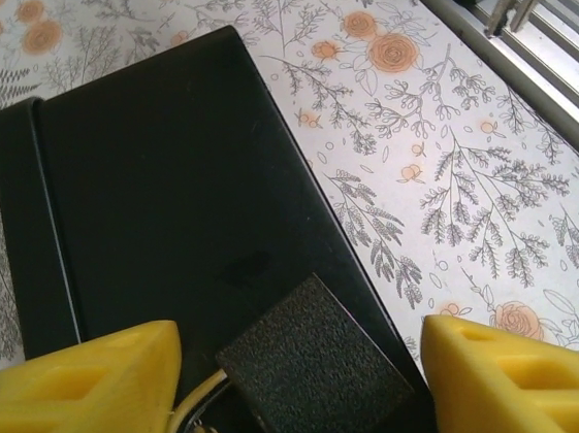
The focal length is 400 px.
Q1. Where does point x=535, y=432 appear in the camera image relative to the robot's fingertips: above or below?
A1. Point x=535, y=432 appears below the robot's fingertips in the camera image.

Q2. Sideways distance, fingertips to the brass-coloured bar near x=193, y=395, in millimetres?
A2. From here, 24mm to the left.

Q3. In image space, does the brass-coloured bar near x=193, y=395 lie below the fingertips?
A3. Yes.

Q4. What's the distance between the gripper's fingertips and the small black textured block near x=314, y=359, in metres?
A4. Roughly 0.012m.

